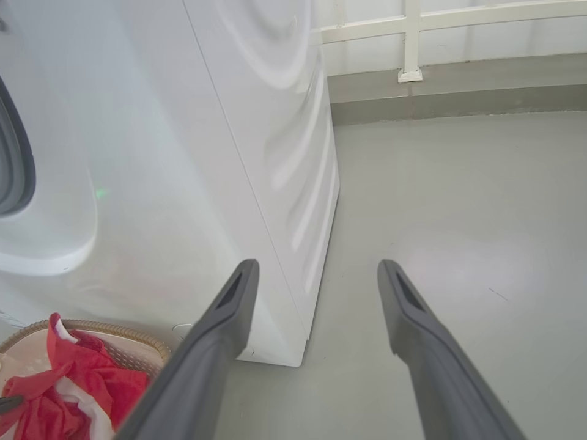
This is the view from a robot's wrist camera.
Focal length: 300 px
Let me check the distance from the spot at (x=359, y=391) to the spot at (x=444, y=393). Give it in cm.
41.2 centimeters
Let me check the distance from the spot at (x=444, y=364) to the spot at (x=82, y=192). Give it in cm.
31.1 centimeters
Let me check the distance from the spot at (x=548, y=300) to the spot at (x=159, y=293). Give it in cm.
57.9 centimeters
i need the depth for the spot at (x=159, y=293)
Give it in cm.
33.5 centimeters
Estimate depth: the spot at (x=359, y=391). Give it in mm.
407 millimeters
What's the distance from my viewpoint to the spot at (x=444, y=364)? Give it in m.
0.064 meters
